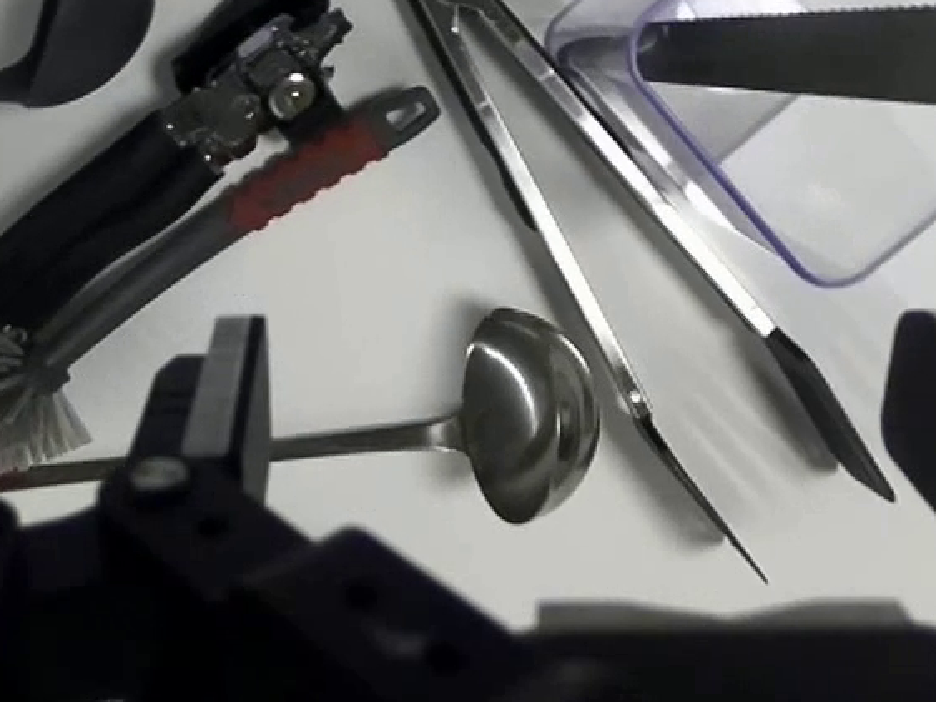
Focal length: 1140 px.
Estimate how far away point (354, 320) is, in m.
0.510
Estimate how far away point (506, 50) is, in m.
0.487
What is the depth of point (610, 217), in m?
0.504
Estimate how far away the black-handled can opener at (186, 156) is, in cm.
48.8
